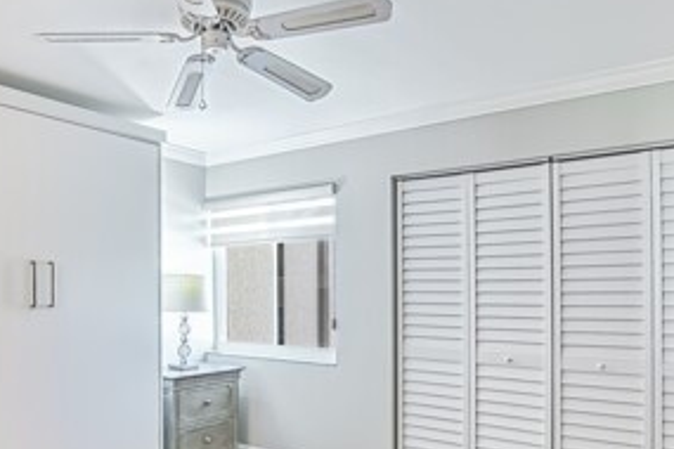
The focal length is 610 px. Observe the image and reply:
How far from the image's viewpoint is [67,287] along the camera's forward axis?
3080 millimetres

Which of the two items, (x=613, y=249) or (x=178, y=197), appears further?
(x=178, y=197)

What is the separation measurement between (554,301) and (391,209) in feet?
3.57

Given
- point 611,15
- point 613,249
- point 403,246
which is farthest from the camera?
point 403,246

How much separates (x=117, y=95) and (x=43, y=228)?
87 cm

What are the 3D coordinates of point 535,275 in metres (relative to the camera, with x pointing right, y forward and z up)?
(1.06, 3.51, -0.30)

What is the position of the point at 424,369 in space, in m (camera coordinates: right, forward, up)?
(0.52, 3.80, -0.91)

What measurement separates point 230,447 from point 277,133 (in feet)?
7.26

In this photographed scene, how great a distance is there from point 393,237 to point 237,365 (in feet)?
5.08

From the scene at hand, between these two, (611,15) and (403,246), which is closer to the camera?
(611,15)

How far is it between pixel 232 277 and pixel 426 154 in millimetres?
1730

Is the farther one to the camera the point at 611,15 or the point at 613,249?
the point at 613,249

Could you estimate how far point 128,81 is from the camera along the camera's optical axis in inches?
124

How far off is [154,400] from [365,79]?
220cm

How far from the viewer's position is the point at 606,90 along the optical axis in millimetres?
3380

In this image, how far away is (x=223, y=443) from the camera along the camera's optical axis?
409 centimetres

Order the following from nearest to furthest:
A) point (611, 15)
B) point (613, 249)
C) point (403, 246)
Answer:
point (611, 15), point (613, 249), point (403, 246)

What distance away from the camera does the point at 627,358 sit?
10.6 feet

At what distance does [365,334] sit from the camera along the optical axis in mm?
3954

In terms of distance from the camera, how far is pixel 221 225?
15.3 feet

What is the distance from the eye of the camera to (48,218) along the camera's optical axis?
3021 millimetres

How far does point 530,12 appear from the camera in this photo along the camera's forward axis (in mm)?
2602

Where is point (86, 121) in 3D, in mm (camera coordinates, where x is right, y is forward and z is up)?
(-1371, 3263, 554)
